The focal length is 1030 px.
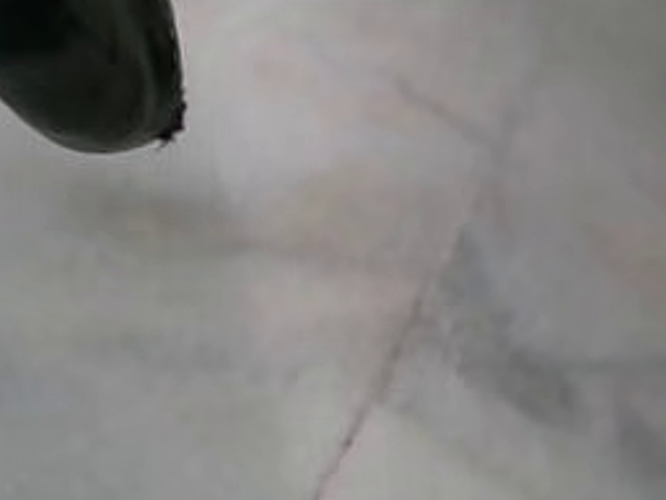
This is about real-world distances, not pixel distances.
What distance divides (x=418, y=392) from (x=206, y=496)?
0.499 ft

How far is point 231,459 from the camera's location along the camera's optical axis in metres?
0.683

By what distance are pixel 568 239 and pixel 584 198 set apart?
28mm

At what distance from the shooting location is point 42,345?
67.6 cm

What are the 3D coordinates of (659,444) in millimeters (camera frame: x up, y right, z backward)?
(-128, 215, -669)

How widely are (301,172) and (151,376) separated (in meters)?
0.161

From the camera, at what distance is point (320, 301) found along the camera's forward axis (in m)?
0.662

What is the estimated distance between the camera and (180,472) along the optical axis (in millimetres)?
687

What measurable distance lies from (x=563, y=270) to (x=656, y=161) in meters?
0.091

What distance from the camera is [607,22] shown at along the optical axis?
2.033 ft

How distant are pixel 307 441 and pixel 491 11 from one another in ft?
0.970

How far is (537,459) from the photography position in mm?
674

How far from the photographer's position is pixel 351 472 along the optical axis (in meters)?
0.681

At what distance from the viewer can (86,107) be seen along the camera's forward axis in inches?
3.66

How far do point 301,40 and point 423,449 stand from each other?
0.271 metres

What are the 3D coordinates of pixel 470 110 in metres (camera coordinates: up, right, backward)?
(0.087, 0.085, -0.635)

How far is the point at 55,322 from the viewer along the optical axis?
0.672 m

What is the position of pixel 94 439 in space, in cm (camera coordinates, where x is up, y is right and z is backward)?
(-11.9, -14.8, -68.5)
